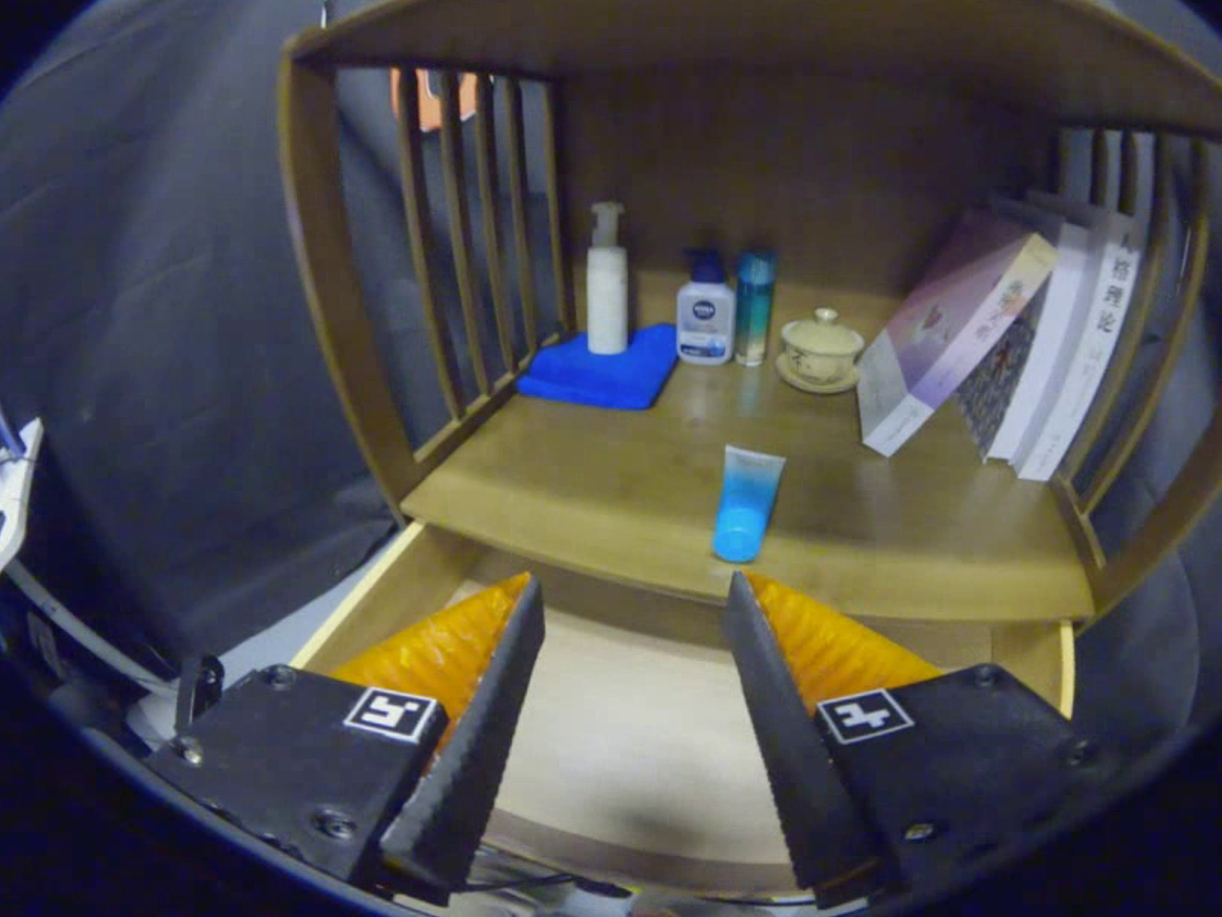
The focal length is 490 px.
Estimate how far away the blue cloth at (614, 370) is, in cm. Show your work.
Physical size ≈ 15.9 cm
Edge pixels: (518, 383), (673, 363)
Apparent size = √((673 - 518)² + (383 - 363)²) = 156 px
Depth = focal length · physical size / apparent size = 490 · 15.9 / 156 = 49.9 cm
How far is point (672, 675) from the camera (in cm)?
31.8
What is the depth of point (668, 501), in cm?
34.6
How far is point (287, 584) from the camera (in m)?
0.921
